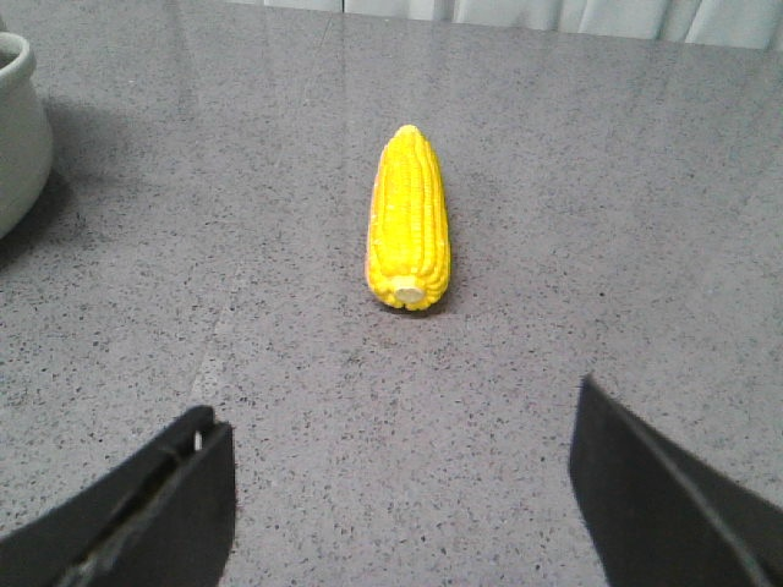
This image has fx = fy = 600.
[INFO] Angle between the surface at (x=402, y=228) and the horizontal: 8°
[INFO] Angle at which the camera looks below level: 46°
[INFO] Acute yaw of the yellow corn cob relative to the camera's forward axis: 4°
